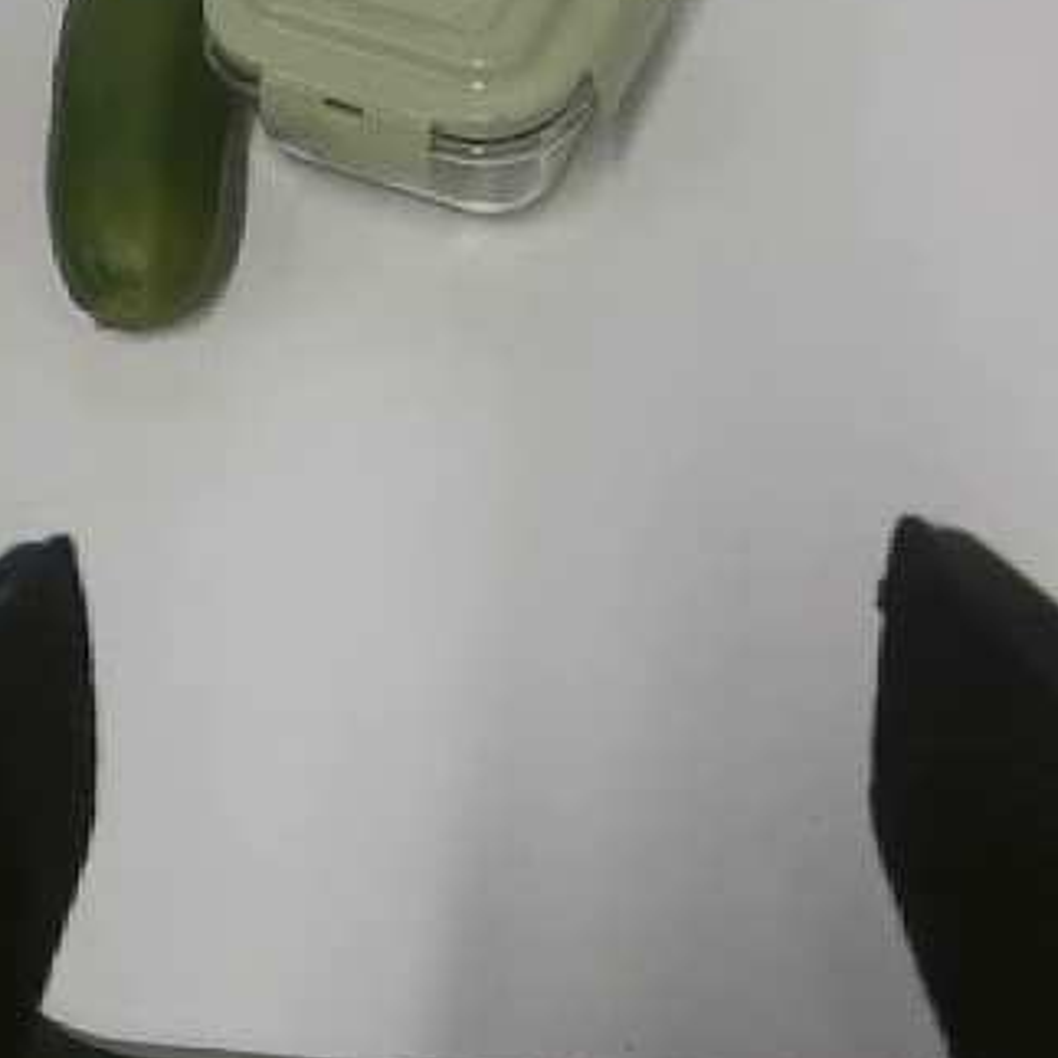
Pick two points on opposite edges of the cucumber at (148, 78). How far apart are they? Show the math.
Actual size: about 4.1 cm
Edge pixels: (57, 78), (214, 78)
Size in pixels = 214 - 57 = 157 px
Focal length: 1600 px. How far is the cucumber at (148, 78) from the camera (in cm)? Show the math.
Depth = focal length * actual size / size in pixels = 1600 * 4.1 / 157 = 41.8 cm
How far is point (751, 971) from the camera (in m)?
0.331
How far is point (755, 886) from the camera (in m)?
0.341
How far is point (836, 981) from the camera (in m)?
0.330
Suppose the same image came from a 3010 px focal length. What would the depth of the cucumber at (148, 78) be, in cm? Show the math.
Depth = focal length * actual size / size in pixels = 3010 * 4.1 / 157 = 78.6 cm
